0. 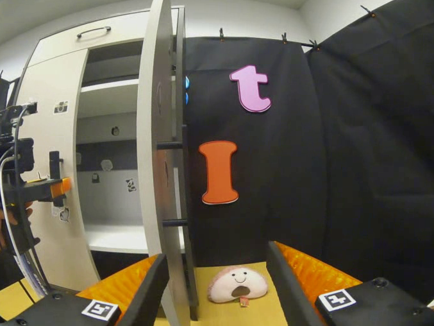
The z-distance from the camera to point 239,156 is 93.0 centimeters.
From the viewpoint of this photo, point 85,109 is 58.9 centimeters away.
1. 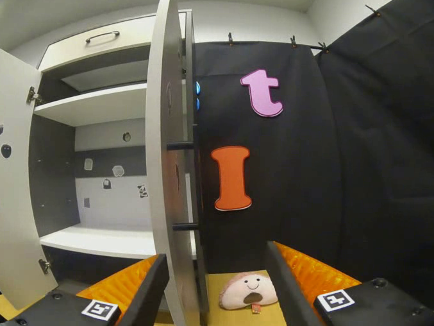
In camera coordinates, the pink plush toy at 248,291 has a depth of 55.6 centimeters.
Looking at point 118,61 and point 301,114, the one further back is point 301,114.
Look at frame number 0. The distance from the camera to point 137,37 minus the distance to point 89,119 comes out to -27.5 centimeters.
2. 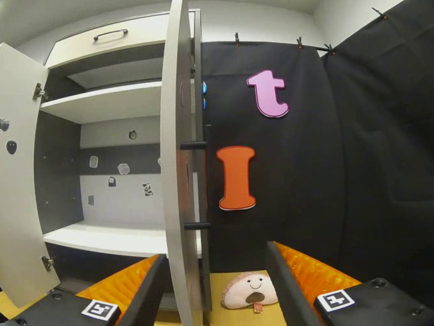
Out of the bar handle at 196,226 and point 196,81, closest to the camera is the bar handle at 196,226.
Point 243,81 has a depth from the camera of 94.4 centimeters.
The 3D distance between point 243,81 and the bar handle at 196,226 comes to 92.1 centimeters.
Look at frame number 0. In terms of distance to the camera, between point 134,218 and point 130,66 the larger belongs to point 134,218.
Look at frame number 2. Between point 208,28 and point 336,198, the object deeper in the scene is point 208,28.
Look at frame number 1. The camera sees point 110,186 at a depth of 73.8 centimeters.
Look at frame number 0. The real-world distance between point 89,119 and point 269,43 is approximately 105.2 centimeters.
